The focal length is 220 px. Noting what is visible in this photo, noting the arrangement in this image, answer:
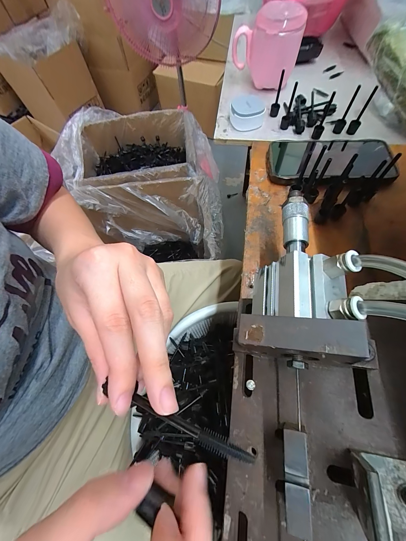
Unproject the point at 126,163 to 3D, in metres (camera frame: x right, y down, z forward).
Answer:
(-0.317, -0.442, 0.908)

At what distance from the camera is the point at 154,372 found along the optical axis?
0.364 feet

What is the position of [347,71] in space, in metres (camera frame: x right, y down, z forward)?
(0.272, -0.376, 0.416)

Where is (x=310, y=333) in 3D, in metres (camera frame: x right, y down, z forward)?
(0.063, 0.037, 0.129)

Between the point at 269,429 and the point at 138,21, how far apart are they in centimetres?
113.6

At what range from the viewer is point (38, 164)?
0.755 feet

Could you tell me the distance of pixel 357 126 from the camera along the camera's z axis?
34.4 centimetres

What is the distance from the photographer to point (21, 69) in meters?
1.257

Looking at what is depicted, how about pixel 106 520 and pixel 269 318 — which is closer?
pixel 106 520

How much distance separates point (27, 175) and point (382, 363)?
1.165 ft

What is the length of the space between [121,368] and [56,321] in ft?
0.686

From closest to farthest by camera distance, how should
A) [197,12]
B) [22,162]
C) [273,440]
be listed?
1. [273,440]
2. [22,162]
3. [197,12]

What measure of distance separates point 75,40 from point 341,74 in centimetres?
155.4

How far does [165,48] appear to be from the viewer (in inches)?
29.12

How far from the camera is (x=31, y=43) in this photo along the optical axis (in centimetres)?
127.8

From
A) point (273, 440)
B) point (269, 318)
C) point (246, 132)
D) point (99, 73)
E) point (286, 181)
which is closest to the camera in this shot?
point (269, 318)

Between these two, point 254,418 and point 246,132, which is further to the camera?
point 246,132

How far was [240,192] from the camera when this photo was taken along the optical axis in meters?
1.209

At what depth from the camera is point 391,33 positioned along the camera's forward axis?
0.194 m

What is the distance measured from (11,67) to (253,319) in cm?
199.0

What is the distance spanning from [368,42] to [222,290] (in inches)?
14.41

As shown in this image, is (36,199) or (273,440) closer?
(273,440)

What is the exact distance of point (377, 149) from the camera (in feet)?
1.108
